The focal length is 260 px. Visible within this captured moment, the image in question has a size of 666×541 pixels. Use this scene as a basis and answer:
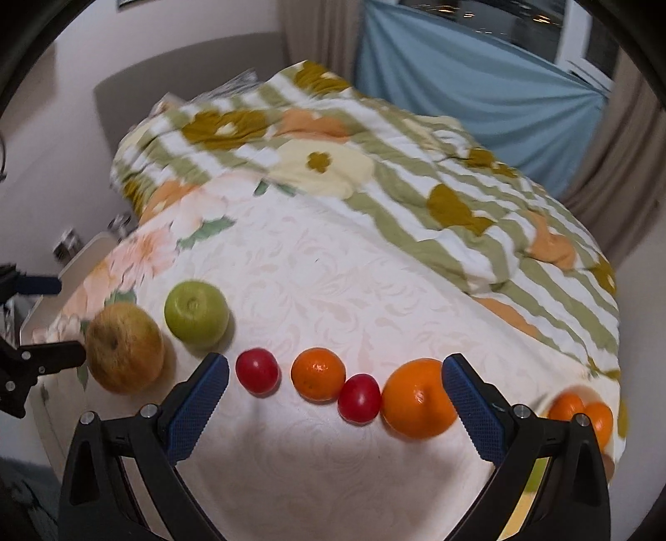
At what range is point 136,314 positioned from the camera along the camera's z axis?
5.76 inches

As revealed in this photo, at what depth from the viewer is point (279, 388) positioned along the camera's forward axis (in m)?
0.178

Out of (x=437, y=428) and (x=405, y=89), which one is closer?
(x=437, y=428)

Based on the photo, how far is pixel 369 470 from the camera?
146mm

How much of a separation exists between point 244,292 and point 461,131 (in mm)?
1116

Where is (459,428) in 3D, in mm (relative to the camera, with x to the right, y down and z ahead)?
(101, 115, 162)

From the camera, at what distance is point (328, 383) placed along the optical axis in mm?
155

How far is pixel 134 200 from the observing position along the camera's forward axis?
673 millimetres

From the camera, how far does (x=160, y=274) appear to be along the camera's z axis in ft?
0.739

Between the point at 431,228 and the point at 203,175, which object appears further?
the point at 203,175

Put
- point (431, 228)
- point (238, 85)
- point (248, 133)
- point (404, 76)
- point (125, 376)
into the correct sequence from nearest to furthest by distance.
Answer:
point (125, 376) < point (431, 228) < point (248, 133) < point (238, 85) < point (404, 76)

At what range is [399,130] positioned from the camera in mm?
703

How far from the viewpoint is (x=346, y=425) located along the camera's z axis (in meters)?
0.165

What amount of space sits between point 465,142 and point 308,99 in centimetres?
63.0

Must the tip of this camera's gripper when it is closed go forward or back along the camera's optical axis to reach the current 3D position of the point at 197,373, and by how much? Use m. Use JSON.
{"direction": "back", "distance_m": 0.043}

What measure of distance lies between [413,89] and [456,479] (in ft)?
5.056

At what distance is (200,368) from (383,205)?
56.0cm

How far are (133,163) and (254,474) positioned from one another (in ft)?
3.296

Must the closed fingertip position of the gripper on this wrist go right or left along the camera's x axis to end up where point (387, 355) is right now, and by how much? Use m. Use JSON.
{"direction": "right", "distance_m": 0.042}

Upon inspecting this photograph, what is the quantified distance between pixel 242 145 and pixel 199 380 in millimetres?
877

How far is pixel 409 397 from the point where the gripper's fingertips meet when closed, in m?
0.058

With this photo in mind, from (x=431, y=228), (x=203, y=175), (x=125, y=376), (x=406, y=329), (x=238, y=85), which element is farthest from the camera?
(x=238, y=85)

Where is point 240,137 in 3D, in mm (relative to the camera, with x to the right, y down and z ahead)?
(-328, -520, 757)

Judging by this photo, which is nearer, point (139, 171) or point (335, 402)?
point (335, 402)

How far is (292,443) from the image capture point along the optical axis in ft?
0.508

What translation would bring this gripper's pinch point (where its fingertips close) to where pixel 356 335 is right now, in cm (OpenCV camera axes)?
(1.7, 0.5, 7.6)

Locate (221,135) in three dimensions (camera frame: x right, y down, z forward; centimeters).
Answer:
(-39.7, -52.8, 73.1)
